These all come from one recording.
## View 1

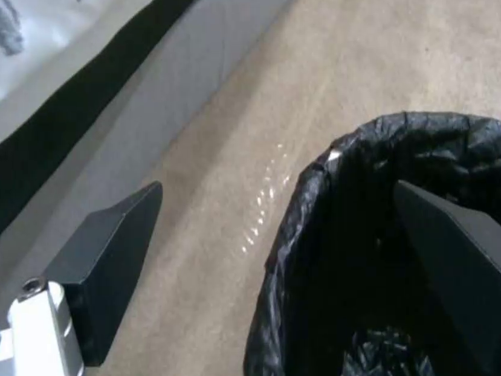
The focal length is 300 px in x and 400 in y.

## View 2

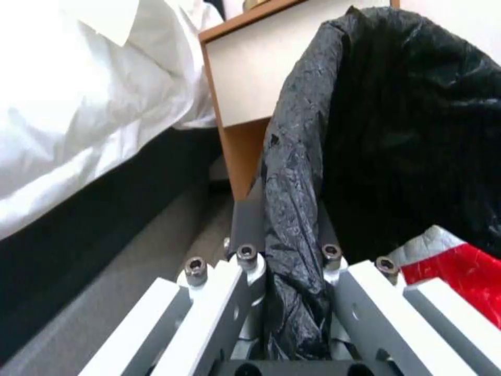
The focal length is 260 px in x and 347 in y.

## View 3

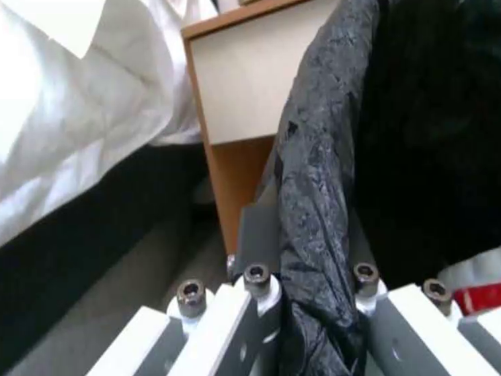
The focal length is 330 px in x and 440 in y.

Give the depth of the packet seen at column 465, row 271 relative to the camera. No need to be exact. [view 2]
18 centimetres

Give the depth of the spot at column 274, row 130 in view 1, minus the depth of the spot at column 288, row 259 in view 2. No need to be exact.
48 centimetres

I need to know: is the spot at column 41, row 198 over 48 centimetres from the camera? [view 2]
No

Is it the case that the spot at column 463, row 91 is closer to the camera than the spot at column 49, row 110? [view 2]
Yes

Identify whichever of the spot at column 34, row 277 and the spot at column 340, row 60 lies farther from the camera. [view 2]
The spot at column 34, row 277

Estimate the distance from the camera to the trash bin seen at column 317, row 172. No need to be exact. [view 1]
20 centimetres

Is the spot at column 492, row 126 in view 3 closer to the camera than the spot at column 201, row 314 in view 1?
Yes

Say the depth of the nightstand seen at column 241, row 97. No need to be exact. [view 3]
58 centimetres

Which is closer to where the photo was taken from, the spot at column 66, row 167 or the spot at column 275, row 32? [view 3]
The spot at column 66, row 167

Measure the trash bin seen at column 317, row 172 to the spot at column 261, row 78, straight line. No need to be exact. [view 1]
46 centimetres

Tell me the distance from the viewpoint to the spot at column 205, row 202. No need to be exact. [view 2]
97 centimetres

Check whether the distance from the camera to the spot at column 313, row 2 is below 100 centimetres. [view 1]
Yes

